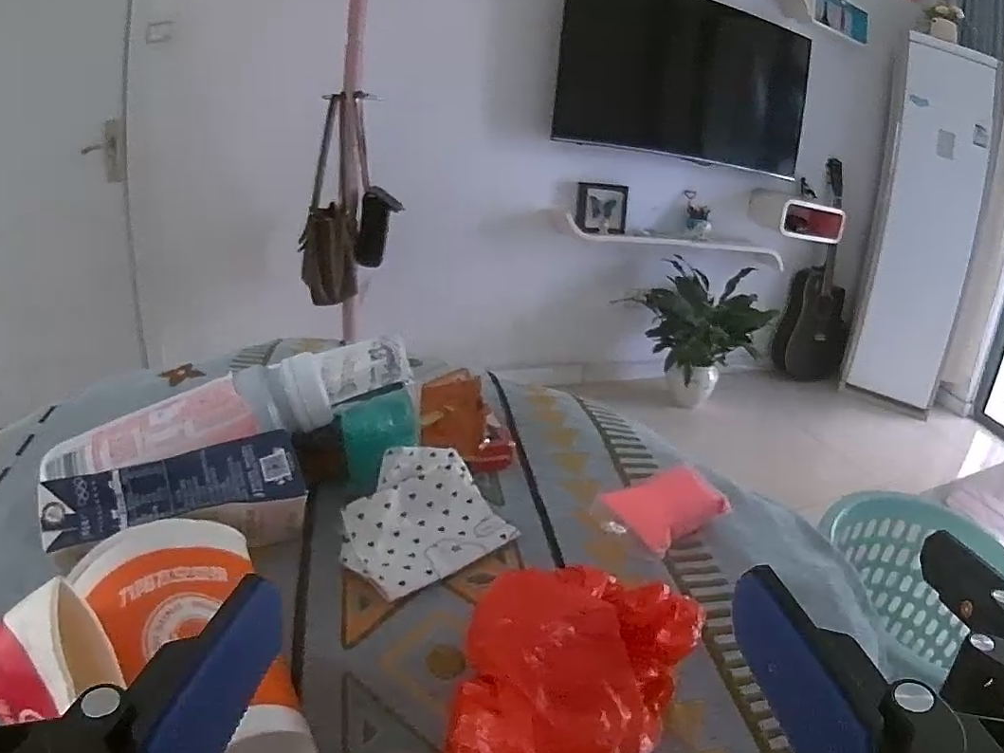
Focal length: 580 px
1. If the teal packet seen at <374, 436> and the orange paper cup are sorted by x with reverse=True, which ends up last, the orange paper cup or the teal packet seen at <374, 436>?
The orange paper cup.
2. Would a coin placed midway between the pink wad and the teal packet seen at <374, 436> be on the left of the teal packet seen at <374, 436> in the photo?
No.
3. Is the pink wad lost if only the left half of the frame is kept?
Yes.
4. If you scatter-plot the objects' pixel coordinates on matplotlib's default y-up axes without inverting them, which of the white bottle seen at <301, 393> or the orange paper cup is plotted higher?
The orange paper cup.
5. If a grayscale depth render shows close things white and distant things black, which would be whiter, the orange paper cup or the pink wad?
The orange paper cup.
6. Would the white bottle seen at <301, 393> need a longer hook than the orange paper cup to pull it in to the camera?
Yes.
